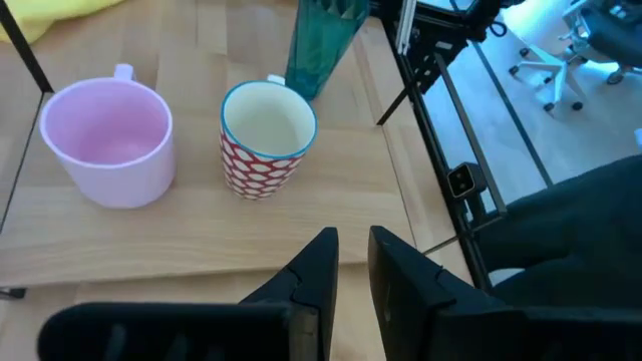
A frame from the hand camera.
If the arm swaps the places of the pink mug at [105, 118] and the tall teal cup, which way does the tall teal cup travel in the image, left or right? left
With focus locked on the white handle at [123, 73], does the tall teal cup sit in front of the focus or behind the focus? behind the focus
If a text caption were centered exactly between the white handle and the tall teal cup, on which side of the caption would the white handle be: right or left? left
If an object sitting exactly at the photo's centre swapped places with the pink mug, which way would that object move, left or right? left
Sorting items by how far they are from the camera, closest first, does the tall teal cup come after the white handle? yes
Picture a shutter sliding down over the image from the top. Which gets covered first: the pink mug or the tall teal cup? the tall teal cup
